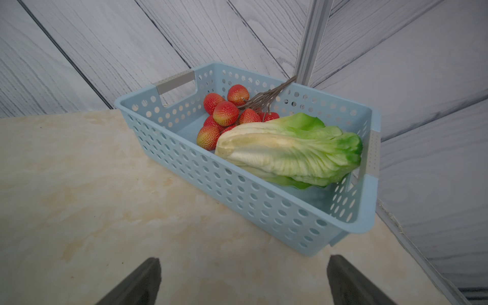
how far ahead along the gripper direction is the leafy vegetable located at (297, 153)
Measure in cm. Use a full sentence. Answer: The fingertips would draw level with the leafy vegetable located at (297, 153) after a forward move of 10.5 cm.
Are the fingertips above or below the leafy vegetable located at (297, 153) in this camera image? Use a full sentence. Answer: The fingertips appear below the leafy vegetable located at (297, 153) in the camera image.
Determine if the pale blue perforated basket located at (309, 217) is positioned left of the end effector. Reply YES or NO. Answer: NO
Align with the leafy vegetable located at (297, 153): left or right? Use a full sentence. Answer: Aligning the TCP with the leafy vegetable located at (297, 153) requires a shift to the right.
